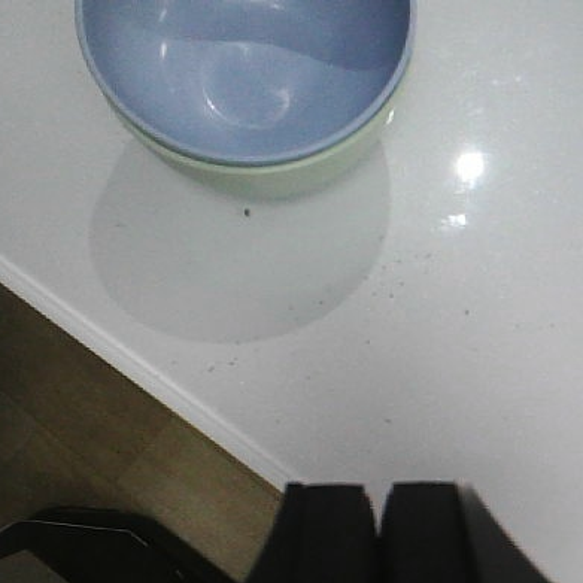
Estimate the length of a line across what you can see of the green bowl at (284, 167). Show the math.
Real size ≈ 11.3 cm
Edge pixels: (106, 97), (391, 97)
Size in the image = 391 − 106 = 285 px
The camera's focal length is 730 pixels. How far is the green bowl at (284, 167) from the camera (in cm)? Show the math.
Depth = focal length × real size / size in the image = 730 × 11.3 / 285 = 28.9 cm
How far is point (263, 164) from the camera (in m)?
0.288
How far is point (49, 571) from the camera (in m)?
0.858
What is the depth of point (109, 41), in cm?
31.0
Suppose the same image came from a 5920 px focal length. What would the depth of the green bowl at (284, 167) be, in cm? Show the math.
Depth = focal length × real size / size in the image = 5920 × 11.3 / 285 = 234.7 cm
